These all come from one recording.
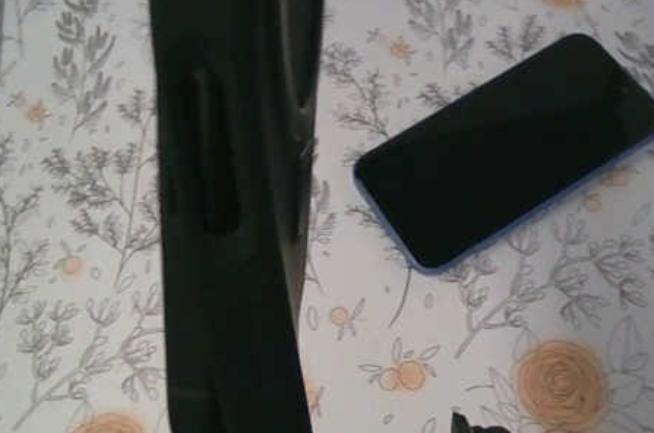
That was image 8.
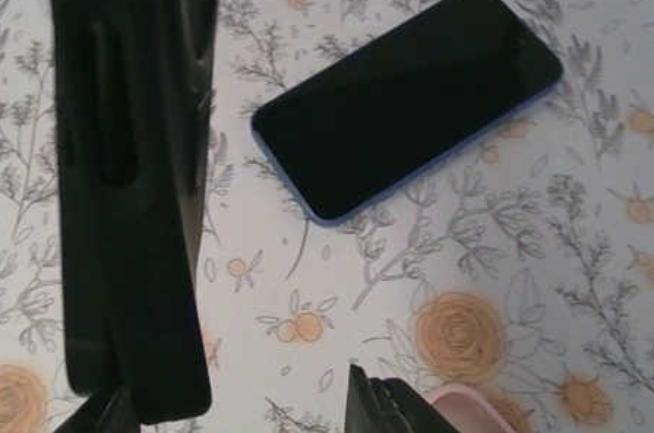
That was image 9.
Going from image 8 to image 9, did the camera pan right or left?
right
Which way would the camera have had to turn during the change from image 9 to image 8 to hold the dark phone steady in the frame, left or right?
right
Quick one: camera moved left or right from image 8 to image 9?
right
